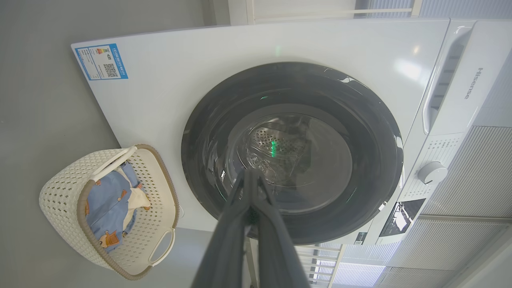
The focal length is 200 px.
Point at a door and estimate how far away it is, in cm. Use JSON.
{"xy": [208, 132], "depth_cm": 41.3}
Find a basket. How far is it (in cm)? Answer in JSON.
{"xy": [60, 180], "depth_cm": 36.2}
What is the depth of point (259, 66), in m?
0.33
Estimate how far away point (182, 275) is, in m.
0.86
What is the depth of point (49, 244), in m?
0.38
